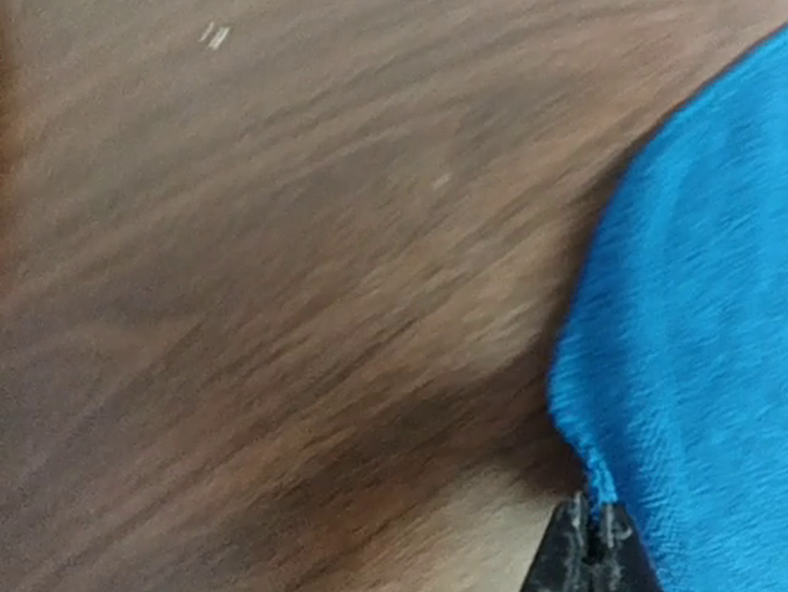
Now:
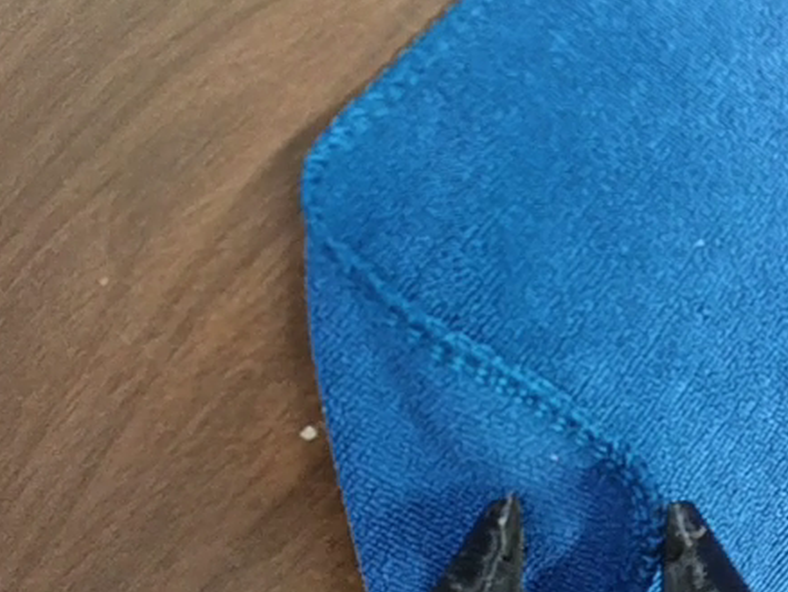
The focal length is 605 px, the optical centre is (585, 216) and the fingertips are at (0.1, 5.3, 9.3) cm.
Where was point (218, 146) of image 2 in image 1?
[566, 106]
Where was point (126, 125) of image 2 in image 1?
[487, 61]
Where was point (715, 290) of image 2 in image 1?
out of view
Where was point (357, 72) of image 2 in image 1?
[669, 90]
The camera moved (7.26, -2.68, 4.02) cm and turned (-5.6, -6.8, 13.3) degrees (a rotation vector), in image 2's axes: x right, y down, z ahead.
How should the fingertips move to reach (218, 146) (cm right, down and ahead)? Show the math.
In image 1: (566, 106)
Lens distortion: too large to triangulate
Estimated depth ≈ 9.8 cm
Right of the camera ≈ -6.8 cm
Down from the camera ≈ -1.3 cm
Offset = (right, down, depth) - fingertips = (-6.8, -1.3, 9.8) - (0.1, 5.3, 9.3) = (-6.9, -6.6, 0.5) cm
Would the fingertips close on that exact spot? no
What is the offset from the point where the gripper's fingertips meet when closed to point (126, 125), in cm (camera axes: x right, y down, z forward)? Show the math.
In image 1: (487, 61)
Lens distortion: too large to triangulate
Estimated depth ≈ 9.4 cm
Right of the camera ≈ -8.9 cm
Down from the camera ≈ -1.8 cm
Offset = (right, down, depth) - fingertips = (-8.9, -1.8, 9.4) - (0.1, 5.3, 9.3) = (-9.0, -7.1, 0.1) cm
Would the fingertips close on that exact spot? no
